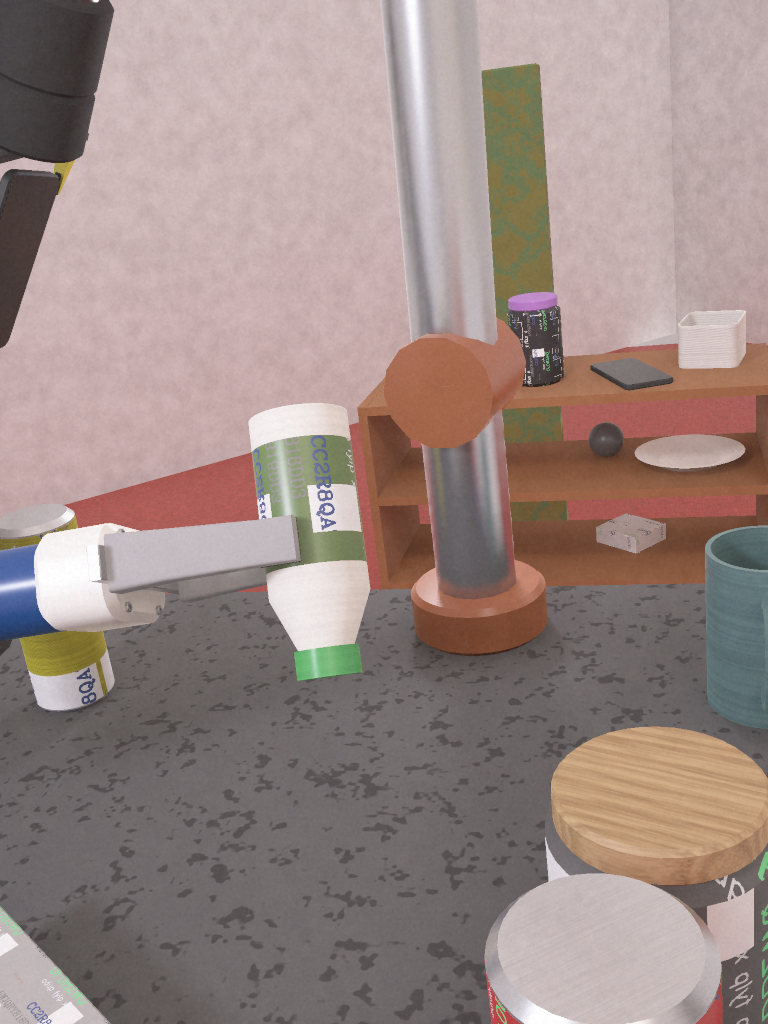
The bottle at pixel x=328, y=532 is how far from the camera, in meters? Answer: Approximately 0.47 m.
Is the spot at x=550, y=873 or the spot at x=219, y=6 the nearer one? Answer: The spot at x=550, y=873, it seems.
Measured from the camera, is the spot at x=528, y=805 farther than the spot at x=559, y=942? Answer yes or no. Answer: Yes
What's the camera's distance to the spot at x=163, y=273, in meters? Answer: Depth: 3.68 m.
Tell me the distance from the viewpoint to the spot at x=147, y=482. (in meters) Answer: 3.83 m from the camera.
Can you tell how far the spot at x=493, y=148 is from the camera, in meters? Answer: Approximately 2.25 m.
